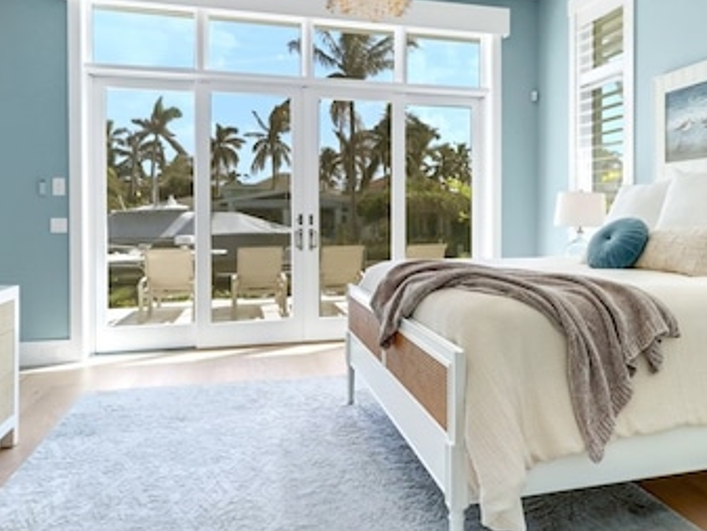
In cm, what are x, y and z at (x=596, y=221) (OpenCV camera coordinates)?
(168, -31, 409)

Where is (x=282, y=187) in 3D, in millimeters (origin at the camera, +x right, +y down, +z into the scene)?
(-540, -627, 5069)

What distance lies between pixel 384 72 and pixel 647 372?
12.9 ft

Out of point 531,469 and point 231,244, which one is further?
point 231,244

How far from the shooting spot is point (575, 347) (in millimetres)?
1706

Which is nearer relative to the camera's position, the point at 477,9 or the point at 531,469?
the point at 531,469

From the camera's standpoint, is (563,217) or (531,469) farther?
(563,217)

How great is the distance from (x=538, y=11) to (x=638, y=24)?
4.98ft

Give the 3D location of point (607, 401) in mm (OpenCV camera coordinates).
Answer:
(740, 395, 1739)

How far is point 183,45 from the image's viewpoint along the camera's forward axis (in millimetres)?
4886

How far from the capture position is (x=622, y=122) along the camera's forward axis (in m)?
4.16

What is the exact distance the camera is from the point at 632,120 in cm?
401

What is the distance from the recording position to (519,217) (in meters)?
5.40

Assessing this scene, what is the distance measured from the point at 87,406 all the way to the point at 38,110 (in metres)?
2.24

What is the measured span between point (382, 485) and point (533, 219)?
11.8ft

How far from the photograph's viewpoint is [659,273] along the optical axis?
2612 millimetres

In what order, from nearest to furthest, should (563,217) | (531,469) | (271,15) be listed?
(531,469) → (563,217) → (271,15)

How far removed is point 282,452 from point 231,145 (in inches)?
112

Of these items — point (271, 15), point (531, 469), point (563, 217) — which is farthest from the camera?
point (271, 15)

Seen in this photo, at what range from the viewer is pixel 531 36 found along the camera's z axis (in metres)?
5.29

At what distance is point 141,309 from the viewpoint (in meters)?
5.01

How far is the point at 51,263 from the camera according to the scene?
4734 millimetres

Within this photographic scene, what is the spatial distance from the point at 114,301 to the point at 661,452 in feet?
13.6
